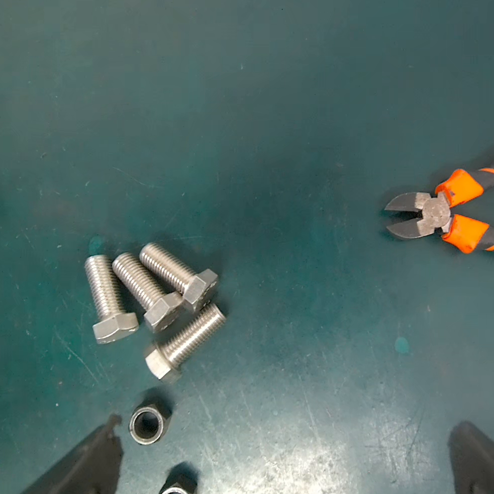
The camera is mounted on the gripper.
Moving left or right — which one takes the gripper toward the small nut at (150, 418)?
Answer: left
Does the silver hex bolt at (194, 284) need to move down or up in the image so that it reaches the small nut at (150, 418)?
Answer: down
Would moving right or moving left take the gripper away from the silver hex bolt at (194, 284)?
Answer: right
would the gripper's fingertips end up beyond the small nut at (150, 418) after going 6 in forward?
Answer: yes
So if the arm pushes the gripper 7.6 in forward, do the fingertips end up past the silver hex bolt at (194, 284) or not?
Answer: yes
